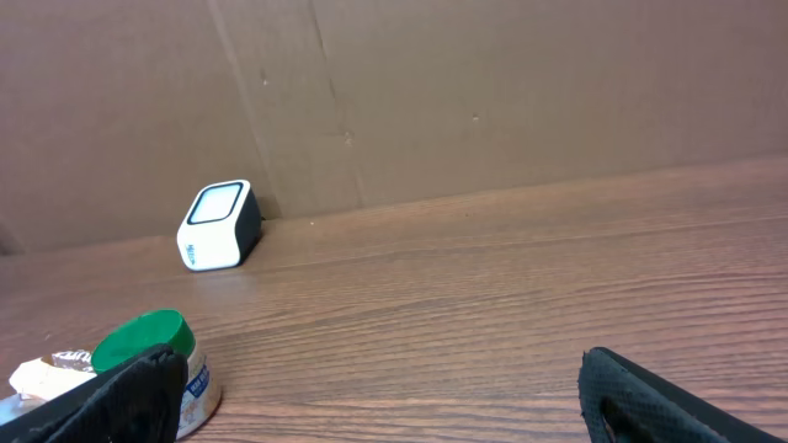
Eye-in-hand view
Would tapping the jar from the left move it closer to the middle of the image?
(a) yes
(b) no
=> a
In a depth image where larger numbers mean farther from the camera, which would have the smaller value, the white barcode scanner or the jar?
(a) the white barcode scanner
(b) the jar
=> b
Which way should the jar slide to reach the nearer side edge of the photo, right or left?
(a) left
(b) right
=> a
